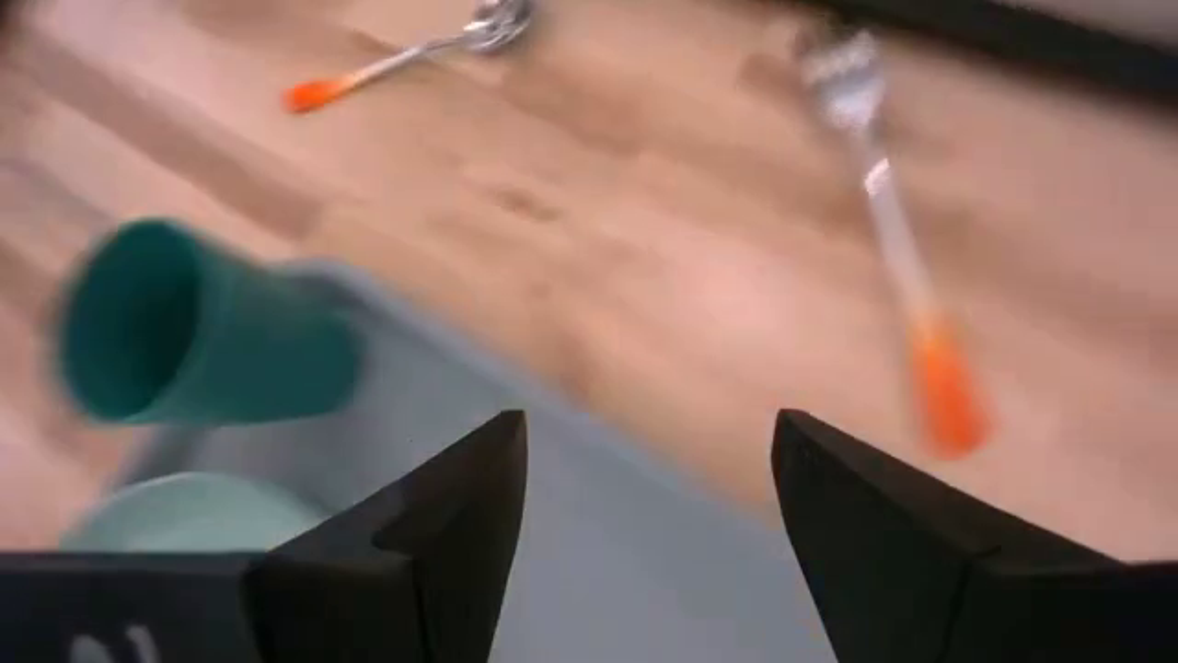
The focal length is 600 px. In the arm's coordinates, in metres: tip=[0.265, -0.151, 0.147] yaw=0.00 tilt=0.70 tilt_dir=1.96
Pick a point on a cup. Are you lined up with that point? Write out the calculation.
Cup: at (203, 343)
Going straight down, the gripper lands at: (735, 479)
Error right in the picture ≈ -0.172 m
Error up in the picture ≈ 0.044 m
Picture right, in the arm's axes = (cos(yaw), sin(yaw)) = (cos(0.00), sin(0.00)) = (1.000, 0.000)
Picture up, in the arm's axes = (-sin(yaw), cos(yaw)) = (0.000, 1.000)
Move = error right × picture right + error up × picture up = -0.172 × (1.000, 0.000) + 0.044 × (0.000, 1.000) = (-0.172, 0.044) m
Target = tip + move = (0.265, -0.151) + (-0.172, 0.044) = (0.093, -0.107) m
Distance to move = √((-0.172)² + 0.044²) = 0.178 m
Lined up (within 0.02 m)? 0.178 ≥ 0.02, so no
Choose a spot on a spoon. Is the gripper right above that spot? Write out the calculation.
Spoon: at (300, 98)
Going straight down, the gripper lands at: (735, 479)
Error right in the picture ≈ -0.248 m
Error up in the picture ≈ 0.233 m
Picture right, in the arm's axes = (cos(yaw), sin(yaw)) = (cos(0.00), sin(0.00)) = (1.000, 0.000)
Picture up, in the arm's axes = (-sin(yaw), cos(yaw)) = (0.000, 1.000)
Move = error right × picture right + error up × picture up = -0.248 × (1.000, 0.000) + 0.233 × (0.000, 1.000) = (-0.248, 0.233) m
Target = tip + move = (0.265, -0.151) + (-0.248, 0.233) = (0.017, 0.082) m
Distance to move = √((-0.248)² + 0.233²) = 0.340 m
Lined up (within 0.02 m)? 0.340 ≥ 0.02, so no
